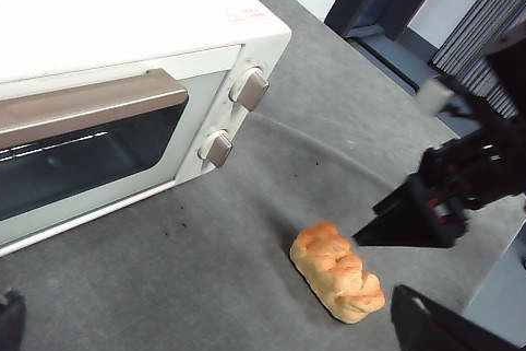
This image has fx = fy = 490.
Along its longest axis, how long is the bread? Give it in inches. Digits only.
4.1

Tell me the width of the bread in the real world. Give it in inches. Digits only.
2.2

From where this photo was taken, how far away is the bread? Give it in inches. Digits only.
18.7

